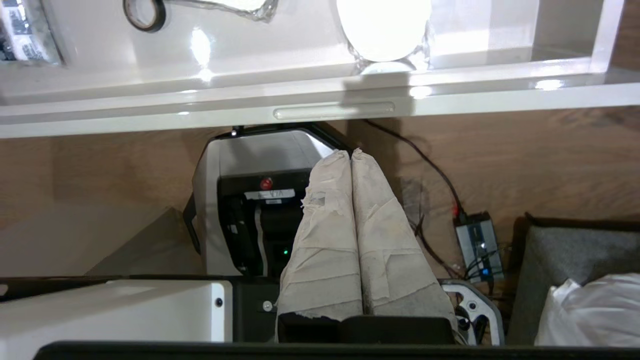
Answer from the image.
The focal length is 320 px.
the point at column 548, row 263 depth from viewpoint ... 27 inches.
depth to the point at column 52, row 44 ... 21 inches.
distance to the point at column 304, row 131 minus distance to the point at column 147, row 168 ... -17 inches.
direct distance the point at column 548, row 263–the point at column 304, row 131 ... 24 inches.
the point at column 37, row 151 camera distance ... 50 inches.
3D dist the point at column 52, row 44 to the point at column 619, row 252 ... 45 inches.
